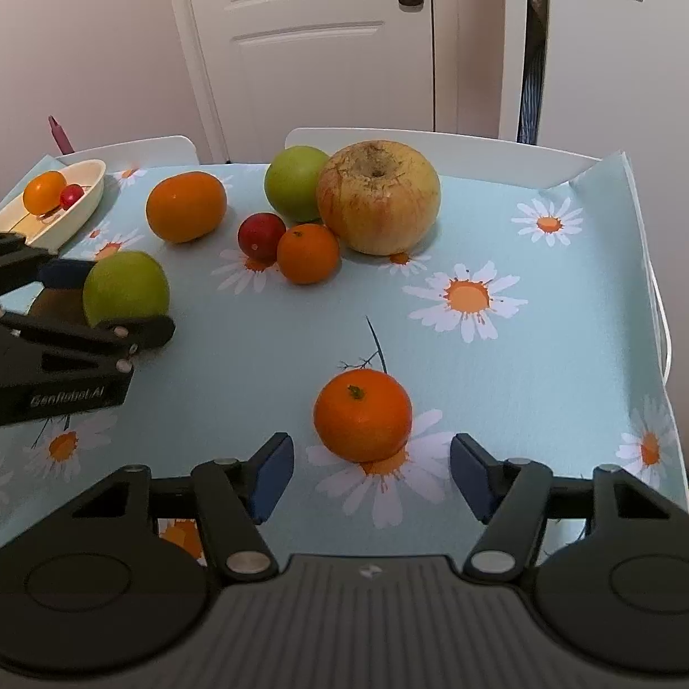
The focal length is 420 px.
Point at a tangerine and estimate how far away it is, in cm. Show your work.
Pixel: (361, 412)
Opposite edges: (314, 418), (412, 412)
Span in the image = √((412 - 314)² + (418 - 412)²) = 98 px
True span ≈ 3.9 cm
Depth = focal length · true span / span in the image = 420 · 3.9 / 98 = 16.7 cm
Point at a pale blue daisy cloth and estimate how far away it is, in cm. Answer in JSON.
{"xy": [516, 328], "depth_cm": 21.0}
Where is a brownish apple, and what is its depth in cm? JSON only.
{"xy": [377, 189], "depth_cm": 21.1}
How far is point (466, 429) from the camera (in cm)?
17.6
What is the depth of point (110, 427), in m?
0.19
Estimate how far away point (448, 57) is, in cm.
91.2
